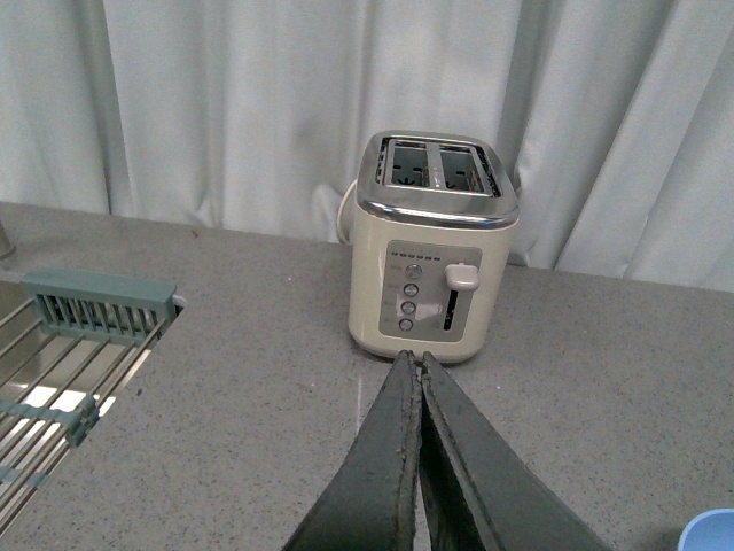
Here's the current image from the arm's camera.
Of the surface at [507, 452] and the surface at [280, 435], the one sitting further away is the surface at [280, 435].
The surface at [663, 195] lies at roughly 60 cm from the camera.
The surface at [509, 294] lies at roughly 61 cm from the camera.
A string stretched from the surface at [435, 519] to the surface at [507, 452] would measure 2 cm.
